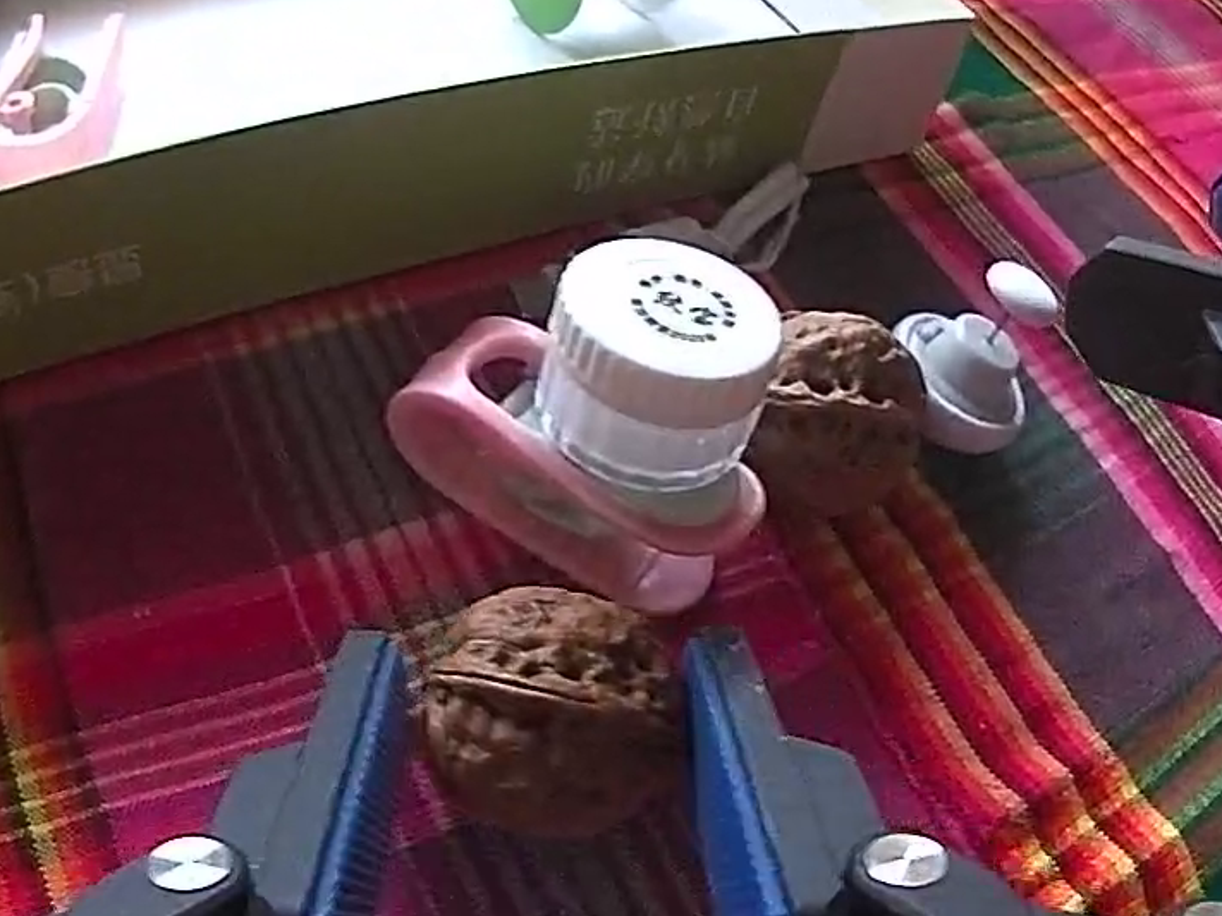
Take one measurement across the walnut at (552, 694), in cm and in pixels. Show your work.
True size ≈ 2.8 cm
Edges: (552, 588), (552, 836)
Size in pixels = 836 - 588 = 248 px
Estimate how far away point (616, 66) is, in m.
0.15
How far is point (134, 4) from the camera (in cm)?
21.1
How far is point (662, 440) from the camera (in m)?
0.12
